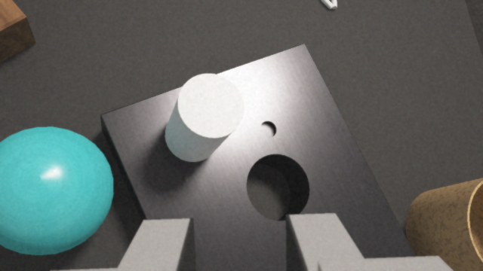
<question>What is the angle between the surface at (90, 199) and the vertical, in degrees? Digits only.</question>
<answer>40</answer>
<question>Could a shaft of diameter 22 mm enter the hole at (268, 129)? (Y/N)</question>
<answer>N</answer>
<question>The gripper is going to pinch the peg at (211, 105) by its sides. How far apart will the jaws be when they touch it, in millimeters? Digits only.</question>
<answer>29</answer>
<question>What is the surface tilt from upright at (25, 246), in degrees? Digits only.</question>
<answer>26</answer>
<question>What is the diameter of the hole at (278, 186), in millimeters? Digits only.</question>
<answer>37</answer>
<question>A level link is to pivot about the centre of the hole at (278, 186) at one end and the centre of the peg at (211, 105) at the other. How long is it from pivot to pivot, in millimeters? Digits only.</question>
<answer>54</answer>
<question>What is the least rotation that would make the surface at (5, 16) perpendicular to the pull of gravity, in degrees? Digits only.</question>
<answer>0</answer>
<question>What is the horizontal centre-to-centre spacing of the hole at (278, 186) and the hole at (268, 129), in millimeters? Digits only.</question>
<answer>33</answer>
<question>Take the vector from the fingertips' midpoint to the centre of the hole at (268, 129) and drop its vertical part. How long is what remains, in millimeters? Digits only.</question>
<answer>81</answer>
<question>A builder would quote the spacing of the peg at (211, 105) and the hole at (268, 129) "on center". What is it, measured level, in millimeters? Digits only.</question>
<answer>44</answer>
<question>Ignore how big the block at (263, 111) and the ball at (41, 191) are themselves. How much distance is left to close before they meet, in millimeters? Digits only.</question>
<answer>6</answer>
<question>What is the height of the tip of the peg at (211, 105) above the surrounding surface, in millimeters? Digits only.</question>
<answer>48</answer>
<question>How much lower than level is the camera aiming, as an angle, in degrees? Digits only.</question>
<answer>67</answer>
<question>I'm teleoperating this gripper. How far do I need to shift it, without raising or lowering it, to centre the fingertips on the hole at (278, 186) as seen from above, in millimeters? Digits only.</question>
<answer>61</answer>
